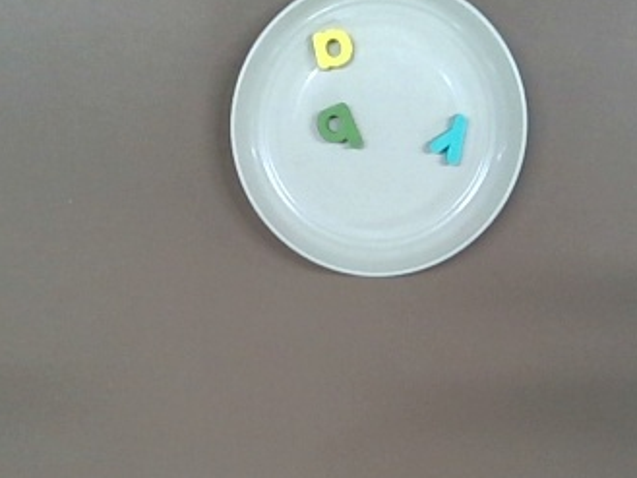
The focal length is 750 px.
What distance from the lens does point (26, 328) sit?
0.562 meters

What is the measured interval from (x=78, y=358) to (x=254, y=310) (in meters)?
0.139

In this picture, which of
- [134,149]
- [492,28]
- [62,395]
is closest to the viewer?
[492,28]

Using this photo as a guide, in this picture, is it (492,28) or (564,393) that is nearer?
(492,28)

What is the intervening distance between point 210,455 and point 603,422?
308 millimetres

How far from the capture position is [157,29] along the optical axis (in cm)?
52.0

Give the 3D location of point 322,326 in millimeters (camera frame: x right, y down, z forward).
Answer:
(3, 66, 557)

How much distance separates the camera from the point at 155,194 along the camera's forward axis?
21.31 inches

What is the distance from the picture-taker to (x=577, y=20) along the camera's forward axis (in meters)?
0.513

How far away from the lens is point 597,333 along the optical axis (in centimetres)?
55.3

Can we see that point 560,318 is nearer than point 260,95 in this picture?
No

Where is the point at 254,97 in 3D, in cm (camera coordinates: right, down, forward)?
(-4.2, -9.4, 51.2)

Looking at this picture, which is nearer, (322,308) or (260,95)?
(260,95)

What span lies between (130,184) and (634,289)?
375mm

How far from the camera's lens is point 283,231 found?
524 mm

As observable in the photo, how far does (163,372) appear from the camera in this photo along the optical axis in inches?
22.30

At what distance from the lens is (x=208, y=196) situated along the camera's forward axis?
541 mm

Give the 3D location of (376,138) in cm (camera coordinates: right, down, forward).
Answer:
(4.1, -6.9, 52.6)

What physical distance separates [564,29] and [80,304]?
39.5cm

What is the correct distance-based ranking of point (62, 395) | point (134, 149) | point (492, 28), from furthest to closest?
point (62, 395), point (134, 149), point (492, 28)

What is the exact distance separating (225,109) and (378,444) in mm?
276

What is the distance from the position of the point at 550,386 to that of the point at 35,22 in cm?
45.1

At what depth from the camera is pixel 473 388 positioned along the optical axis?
1.849ft
